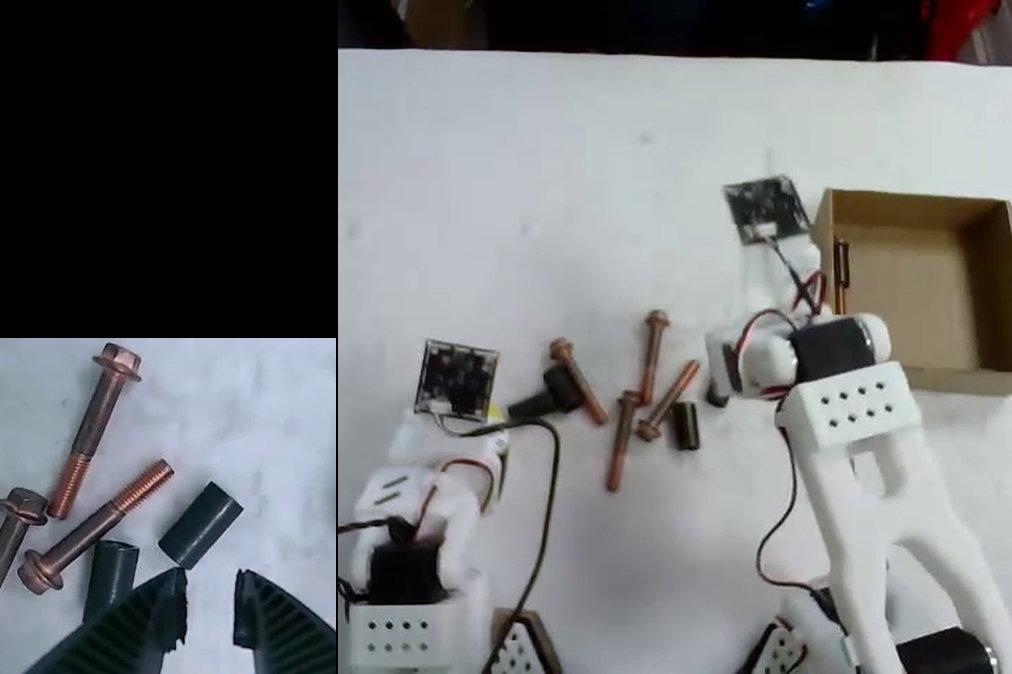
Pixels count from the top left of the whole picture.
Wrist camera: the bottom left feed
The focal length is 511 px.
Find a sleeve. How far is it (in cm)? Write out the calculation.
Location: (200, 524)
Endpoints: (171, 559), (228, 494)
Size in the image = √((228 - 171)² + (559 - 494)²) = 86 px
Real size ≈ 3.6 cm
Distance = focal length · real size / size in the image = 511 · 3.6 / 86 = 21.4 cm
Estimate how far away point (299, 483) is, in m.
0.221
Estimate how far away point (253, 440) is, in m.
0.222
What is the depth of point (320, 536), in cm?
22.2
